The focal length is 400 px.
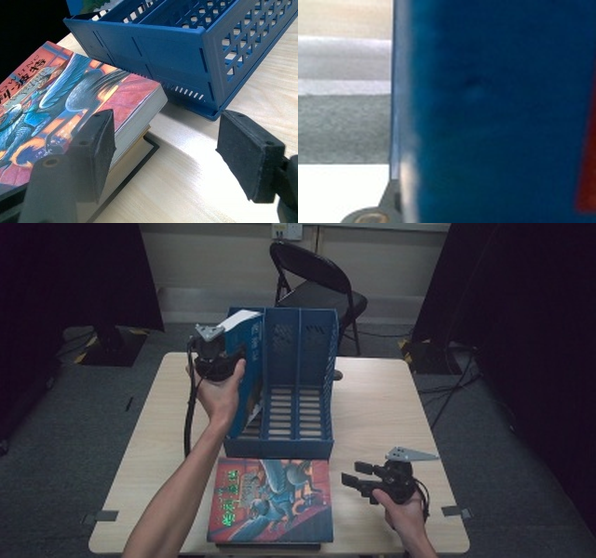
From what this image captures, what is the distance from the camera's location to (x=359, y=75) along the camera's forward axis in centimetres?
172.0

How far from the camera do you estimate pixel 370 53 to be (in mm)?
1746

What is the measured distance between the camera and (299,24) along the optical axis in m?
1.492

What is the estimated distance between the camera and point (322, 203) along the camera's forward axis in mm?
385

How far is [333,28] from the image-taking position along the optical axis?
5.025 ft

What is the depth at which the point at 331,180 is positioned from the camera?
16.15 inches

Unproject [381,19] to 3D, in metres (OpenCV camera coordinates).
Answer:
(-0.248, -0.349, 1.549)

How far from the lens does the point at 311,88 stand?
163.2 cm

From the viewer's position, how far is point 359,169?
0.428 m

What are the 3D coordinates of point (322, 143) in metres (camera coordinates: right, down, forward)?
(-0.424, 0.112, 1.386)

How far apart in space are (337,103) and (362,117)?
133 mm

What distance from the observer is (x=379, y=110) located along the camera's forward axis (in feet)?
5.206

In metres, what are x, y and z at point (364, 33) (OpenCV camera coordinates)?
(-0.315, -0.298, 1.571)

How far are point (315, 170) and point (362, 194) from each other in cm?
5.9
